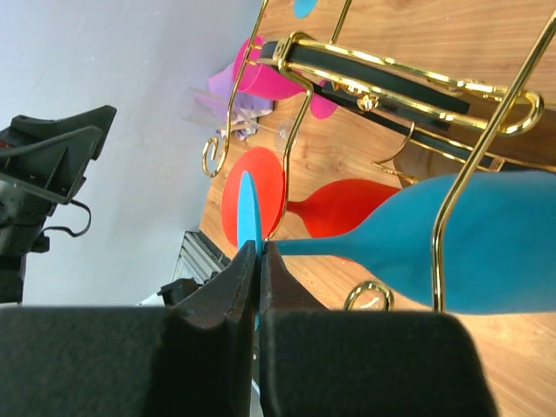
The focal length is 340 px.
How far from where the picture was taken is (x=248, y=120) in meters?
0.747

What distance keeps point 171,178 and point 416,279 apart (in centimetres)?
82.6

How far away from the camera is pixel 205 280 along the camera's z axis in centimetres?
84.7

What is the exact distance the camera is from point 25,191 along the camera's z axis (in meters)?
0.380

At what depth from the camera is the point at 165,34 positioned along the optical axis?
771mm

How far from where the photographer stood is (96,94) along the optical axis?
2.414 feet

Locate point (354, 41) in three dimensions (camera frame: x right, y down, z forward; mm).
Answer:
(127, -277, 560)

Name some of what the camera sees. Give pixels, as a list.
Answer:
- sky-blue wine glass [488,242]

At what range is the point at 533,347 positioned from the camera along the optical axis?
12.90 inches

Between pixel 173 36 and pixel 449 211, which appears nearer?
pixel 449 211

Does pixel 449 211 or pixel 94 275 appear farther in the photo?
pixel 94 275

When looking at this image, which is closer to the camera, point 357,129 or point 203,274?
point 357,129

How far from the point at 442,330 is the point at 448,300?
0.142 meters

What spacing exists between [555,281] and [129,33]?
0.842 m

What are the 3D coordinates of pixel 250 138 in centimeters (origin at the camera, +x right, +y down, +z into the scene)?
(-6.3, -15.9, 77.0)

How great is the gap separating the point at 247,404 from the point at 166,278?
976 millimetres

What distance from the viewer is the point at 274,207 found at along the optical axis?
224 millimetres

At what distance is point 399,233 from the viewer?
6.18 inches
